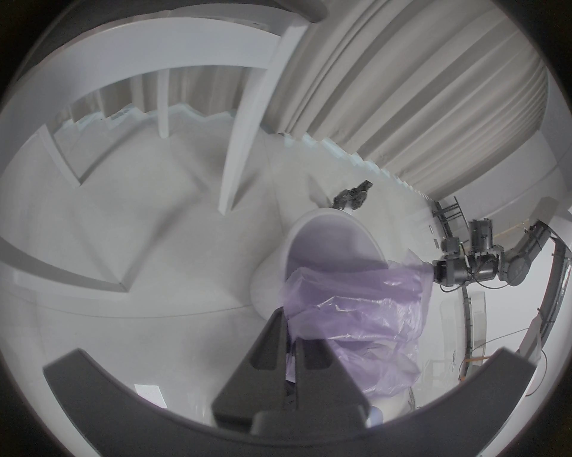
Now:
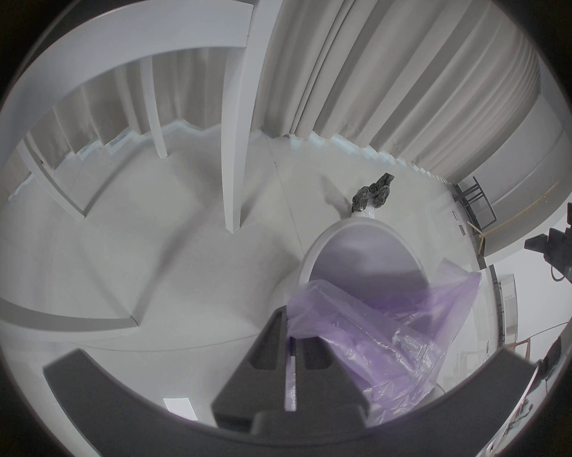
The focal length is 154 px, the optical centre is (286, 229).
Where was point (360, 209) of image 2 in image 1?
[339, 208]
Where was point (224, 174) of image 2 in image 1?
[228, 161]
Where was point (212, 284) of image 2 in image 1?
[201, 258]
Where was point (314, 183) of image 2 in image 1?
[301, 181]
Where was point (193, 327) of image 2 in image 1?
[180, 297]
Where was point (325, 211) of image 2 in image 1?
[308, 207]
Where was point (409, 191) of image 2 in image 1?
[388, 200]
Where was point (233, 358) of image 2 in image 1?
[214, 328]
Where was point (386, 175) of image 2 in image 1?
[366, 182]
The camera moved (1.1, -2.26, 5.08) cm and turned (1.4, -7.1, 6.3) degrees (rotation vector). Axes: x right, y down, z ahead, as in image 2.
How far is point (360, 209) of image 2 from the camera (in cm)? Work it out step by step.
Match in image 1: (339, 208)
Lens distortion: small
Corrected for the turn = (339, 208) rotated by (-1.4, 7.1, -6.3) degrees = (359, 204)
Disparity in y = 204 - 209 = -5 px, too small to triangulate
Estimated depth ~ 46.4 cm
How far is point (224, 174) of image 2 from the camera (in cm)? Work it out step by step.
Match in image 1: (228, 161)
Lens distortion: too large to triangulate
Estimated depth ~ 21.5 cm
